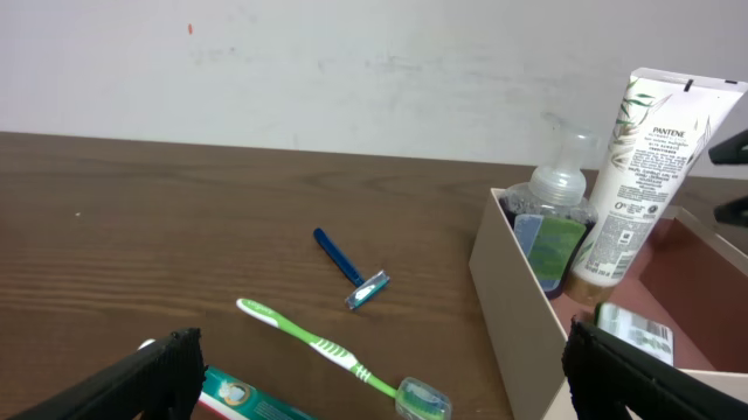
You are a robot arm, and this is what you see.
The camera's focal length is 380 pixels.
the tube at [676, 105] range from camera:
0.277 m
tool-frame move to the green-and-white toothbrush at [422, 403]:
right by 0.029 m; down by 0.143 m; forward by 0.091 m
approach-axis distance from the gripper tips to the bottle at [552, 216]:
0.202 m
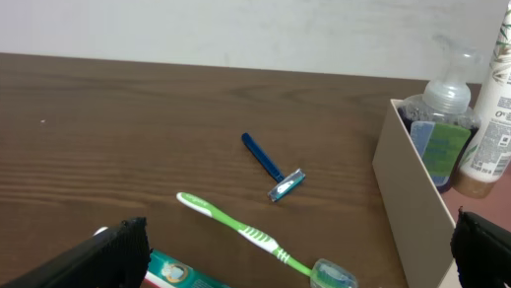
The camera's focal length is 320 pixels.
the green-and-white toothbrush at [333, 280] range from camera:
0.240 m
approach-axis distance from the gripper tips to the blue ribbed handle at [267, 163]:
0.236 m
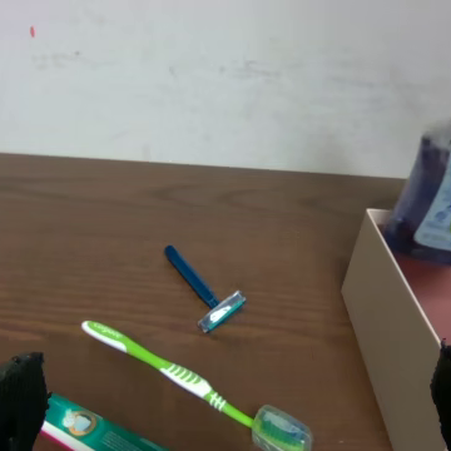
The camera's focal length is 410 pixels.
the green-and-white toothbrush at [281, 432] range from camera:
0.240 m
approach-axis distance from the gripper tips to the blue ribbed handle at [188, 273]:
0.248 m
